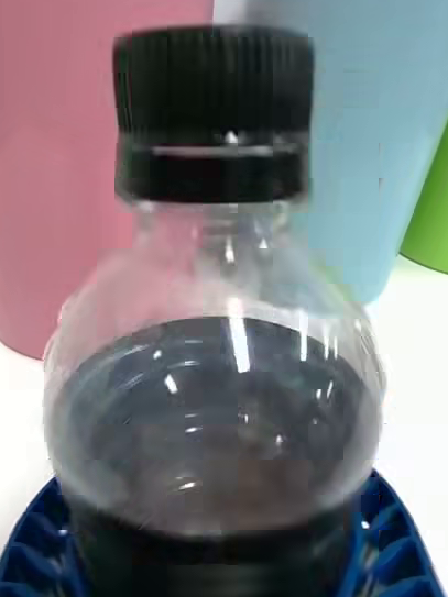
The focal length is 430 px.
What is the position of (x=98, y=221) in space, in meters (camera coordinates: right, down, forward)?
(-0.065, -0.040, 0.226)

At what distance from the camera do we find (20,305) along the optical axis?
0.828 ft

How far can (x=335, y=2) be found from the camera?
245 millimetres

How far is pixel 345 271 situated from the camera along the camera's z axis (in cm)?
33.4

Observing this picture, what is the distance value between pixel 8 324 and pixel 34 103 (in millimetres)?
137

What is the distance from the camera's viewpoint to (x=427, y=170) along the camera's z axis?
0.322m

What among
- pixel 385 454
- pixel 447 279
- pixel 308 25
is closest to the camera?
pixel 385 454

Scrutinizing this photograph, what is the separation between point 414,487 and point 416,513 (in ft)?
0.053

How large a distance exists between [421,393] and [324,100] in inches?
7.64

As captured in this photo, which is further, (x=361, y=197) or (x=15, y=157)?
(x=361, y=197)

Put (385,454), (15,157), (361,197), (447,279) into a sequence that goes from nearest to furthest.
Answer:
(15,157)
(385,454)
(361,197)
(447,279)

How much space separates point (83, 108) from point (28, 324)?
13.2 centimetres

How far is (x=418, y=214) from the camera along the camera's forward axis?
1.381 feet

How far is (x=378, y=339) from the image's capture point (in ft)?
1.062

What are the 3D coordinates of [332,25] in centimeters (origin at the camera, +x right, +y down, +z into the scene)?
(6.1, -15.3, 25.1)

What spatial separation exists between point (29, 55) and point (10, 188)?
0.061 meters

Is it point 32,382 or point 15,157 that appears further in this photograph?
point 32,382

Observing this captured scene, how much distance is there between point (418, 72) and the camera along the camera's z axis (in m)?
0.261

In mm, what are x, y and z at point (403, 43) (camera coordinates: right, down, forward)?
(101, -143, 250)

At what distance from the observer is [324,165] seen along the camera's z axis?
29.1 cm

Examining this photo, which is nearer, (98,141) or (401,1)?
(98,141)

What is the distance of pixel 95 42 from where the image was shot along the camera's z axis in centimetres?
18.4

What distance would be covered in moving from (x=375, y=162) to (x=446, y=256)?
0.179 m
